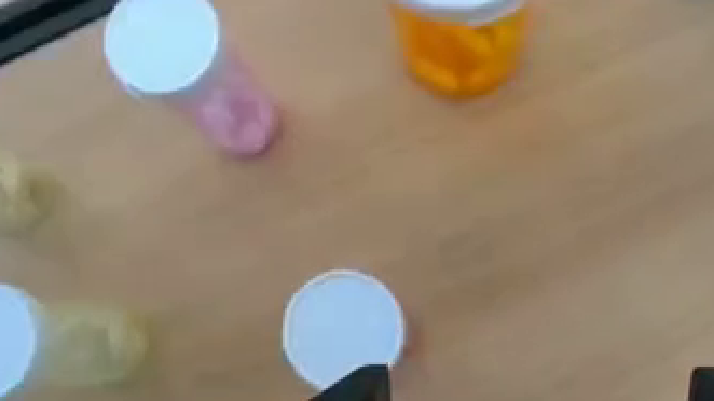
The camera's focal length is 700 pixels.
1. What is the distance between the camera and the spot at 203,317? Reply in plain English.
The spot at 203,317 sits about 22.2 cm away.
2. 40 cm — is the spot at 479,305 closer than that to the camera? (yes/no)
yes
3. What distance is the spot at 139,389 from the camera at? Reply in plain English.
That's 22.1 cm.
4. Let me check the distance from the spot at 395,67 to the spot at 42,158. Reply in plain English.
Close to 11.4 cm.
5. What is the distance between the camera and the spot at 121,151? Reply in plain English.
Its depth is about 23.7 cm.
